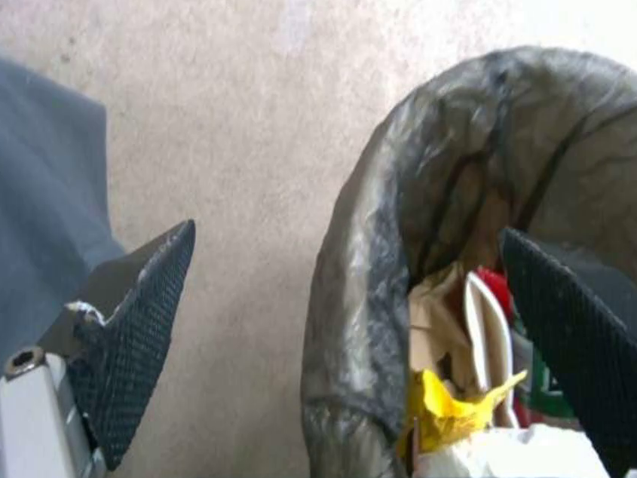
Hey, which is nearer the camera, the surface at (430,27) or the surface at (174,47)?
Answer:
surface at (174,47)
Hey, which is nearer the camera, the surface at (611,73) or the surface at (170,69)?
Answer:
surface at (611,73)
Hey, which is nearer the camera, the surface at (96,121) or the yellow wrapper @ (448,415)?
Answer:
yellow wrapper @ (448,415)
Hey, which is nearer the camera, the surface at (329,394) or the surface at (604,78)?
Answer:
surface at (329,394)
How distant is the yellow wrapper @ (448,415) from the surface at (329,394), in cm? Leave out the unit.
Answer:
10.3
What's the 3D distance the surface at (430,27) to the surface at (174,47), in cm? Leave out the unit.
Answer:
38.9
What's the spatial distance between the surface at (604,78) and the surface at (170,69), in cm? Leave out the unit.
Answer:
47.0
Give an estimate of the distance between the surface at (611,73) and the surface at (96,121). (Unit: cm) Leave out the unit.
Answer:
32.7
